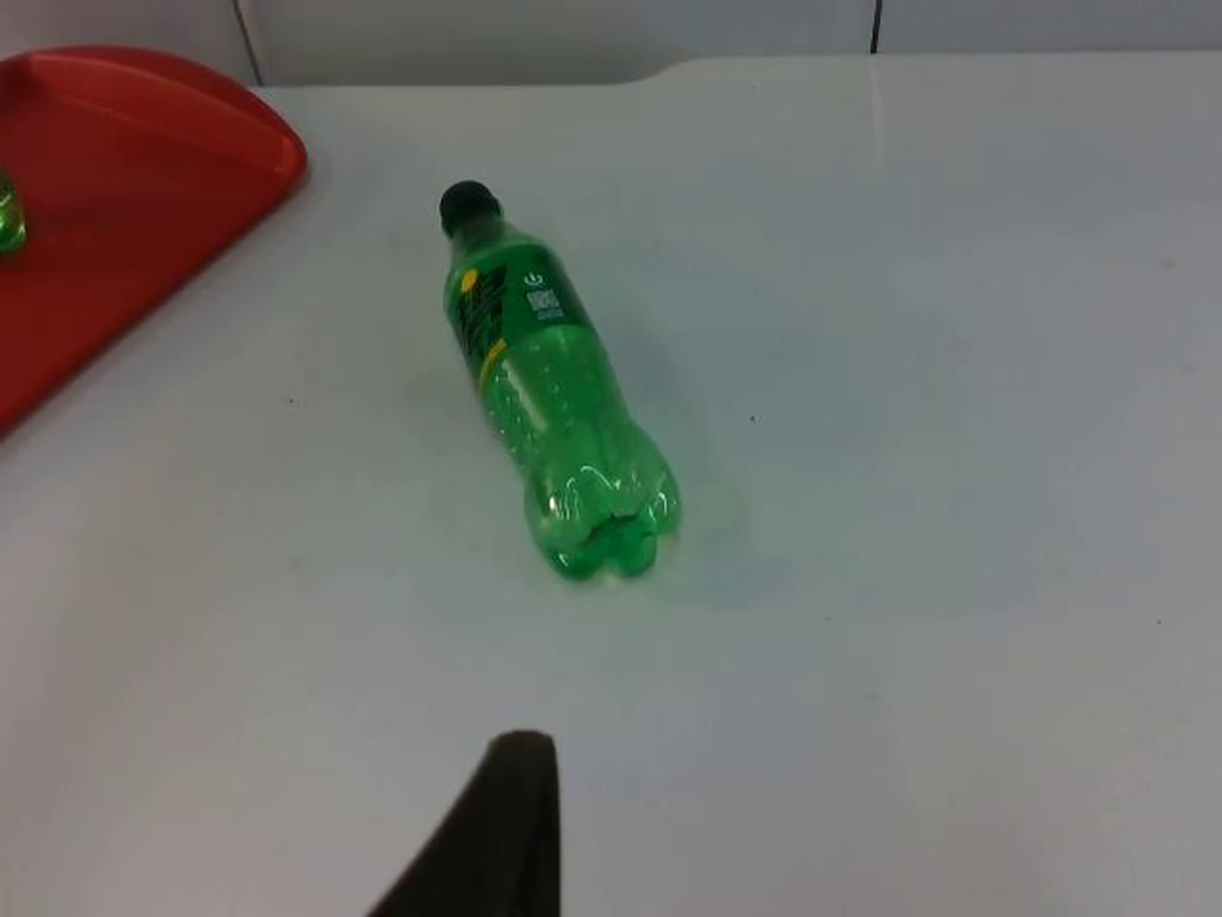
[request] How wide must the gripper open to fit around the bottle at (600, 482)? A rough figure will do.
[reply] 6 cm
